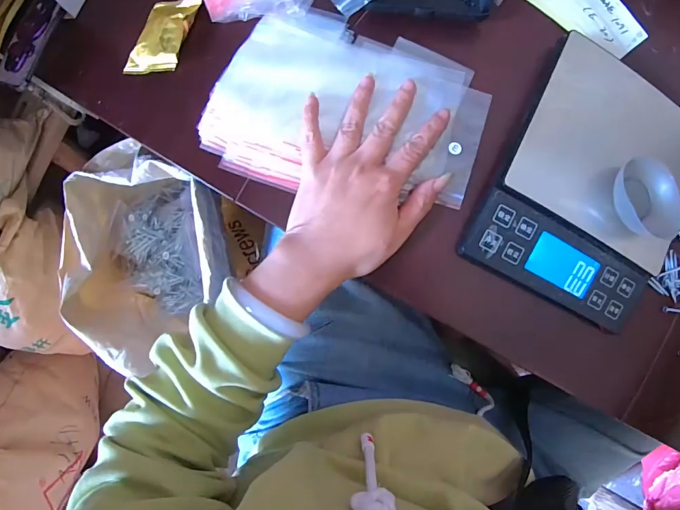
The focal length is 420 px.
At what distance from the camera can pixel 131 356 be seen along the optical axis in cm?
41.2

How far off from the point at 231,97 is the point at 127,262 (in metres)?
0.351

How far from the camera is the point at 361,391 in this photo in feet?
1.147

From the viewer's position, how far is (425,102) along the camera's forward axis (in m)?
0.321

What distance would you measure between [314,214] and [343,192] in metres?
0.025

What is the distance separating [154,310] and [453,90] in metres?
0.417

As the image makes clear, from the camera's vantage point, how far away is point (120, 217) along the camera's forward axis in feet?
1.741

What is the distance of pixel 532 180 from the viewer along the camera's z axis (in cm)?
28.3

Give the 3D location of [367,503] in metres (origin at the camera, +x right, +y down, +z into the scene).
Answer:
(0.010, 0.134, 0.200)

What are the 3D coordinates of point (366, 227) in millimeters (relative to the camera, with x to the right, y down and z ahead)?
(18, -19, 287)

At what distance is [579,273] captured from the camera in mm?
298

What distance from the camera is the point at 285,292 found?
0.278 m

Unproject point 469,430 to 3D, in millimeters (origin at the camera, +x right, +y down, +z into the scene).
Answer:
(99, 140, 302)

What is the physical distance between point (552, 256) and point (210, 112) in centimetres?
29.9

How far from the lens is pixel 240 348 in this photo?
0.269 metres

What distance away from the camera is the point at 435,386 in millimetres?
385
